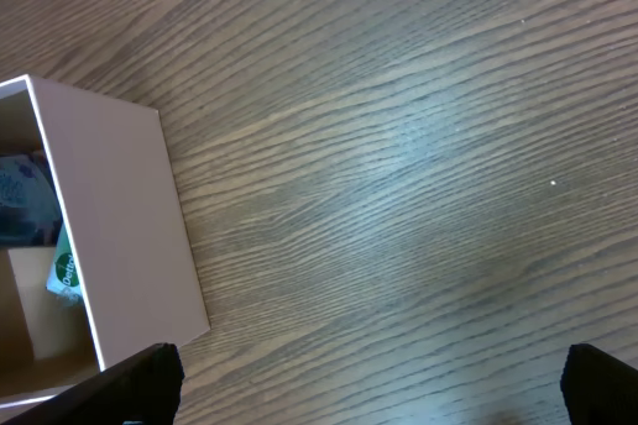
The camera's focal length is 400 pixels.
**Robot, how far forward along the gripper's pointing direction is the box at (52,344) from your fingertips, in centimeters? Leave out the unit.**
20.7

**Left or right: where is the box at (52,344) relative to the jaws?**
left

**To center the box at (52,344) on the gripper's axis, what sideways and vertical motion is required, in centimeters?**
left by 28.6 / down by 18.1

